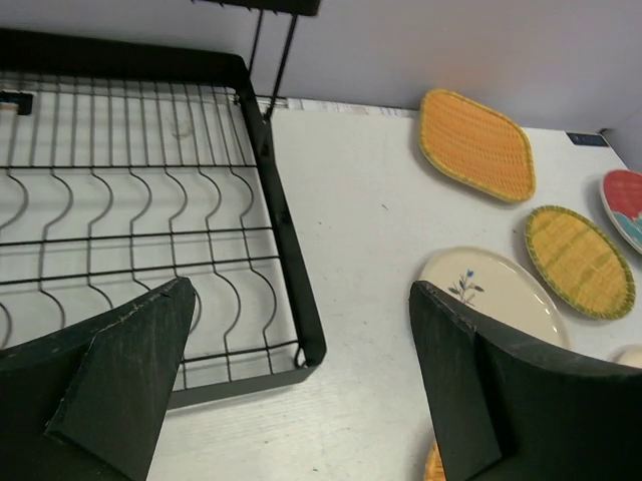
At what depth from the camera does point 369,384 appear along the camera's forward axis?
0.381m

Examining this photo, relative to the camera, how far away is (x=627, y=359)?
0.490 meters

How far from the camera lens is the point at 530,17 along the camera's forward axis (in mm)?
551

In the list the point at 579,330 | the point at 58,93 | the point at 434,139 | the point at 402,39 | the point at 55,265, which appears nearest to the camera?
the point at 55,265

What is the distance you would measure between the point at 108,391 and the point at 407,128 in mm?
592

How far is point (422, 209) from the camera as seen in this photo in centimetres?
52.7

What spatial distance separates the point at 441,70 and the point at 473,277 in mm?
333

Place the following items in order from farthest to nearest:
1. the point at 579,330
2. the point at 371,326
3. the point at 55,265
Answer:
the point at 579,330 → the point at 371,326 → the point at 55,265

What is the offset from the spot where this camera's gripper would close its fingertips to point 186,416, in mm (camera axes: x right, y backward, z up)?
(-99, -170, -124)

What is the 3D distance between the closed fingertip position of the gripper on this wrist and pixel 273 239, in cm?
28.5

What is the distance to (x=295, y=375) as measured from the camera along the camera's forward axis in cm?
30.3

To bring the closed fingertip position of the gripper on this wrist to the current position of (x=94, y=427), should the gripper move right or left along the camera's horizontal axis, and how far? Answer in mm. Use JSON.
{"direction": "left", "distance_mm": 43}

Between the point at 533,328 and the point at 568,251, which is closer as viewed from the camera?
the point at 533,328

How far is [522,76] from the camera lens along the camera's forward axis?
25.59 inches

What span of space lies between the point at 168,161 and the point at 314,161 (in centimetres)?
18.0

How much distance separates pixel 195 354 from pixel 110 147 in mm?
243

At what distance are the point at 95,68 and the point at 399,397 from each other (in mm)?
501

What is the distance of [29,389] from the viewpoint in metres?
0.066

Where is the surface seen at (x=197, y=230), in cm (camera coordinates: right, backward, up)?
(-11.8, -39.9, 1.3)

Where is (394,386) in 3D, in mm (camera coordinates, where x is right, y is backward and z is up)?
(80, -388, -141)

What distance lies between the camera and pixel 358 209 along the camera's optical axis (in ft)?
1.613

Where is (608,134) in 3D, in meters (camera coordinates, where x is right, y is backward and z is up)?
(0.646, -0.853, 0.240)

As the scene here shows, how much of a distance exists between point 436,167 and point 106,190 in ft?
1.359

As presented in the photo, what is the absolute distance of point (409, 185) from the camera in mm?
544

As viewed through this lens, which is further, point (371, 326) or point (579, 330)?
point (579, 330)

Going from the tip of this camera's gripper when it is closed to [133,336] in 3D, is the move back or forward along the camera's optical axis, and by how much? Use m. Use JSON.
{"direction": "back", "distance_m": 0.046}

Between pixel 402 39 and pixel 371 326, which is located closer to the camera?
pixel 371 326
